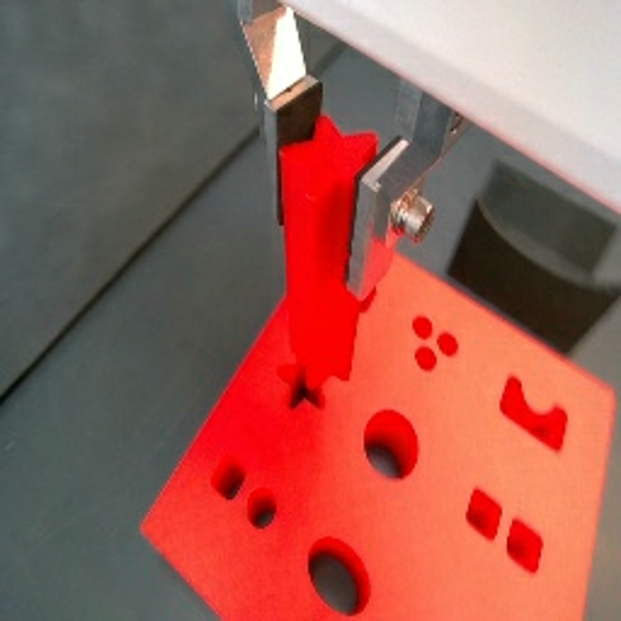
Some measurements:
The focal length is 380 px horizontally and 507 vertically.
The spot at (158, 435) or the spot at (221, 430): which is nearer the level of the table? The spot at (158, 435)
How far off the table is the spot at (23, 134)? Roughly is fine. Roughly 4in
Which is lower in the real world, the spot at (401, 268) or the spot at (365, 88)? The spot at (365, 88)
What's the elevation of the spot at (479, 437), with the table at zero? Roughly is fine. Roughly 2in
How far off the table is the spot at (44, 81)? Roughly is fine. Roughly 4in
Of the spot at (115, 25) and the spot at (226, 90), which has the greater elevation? The spot at (115, 25)
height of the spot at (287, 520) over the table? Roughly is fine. Roughly 2in
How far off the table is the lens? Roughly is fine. Roughly 11in
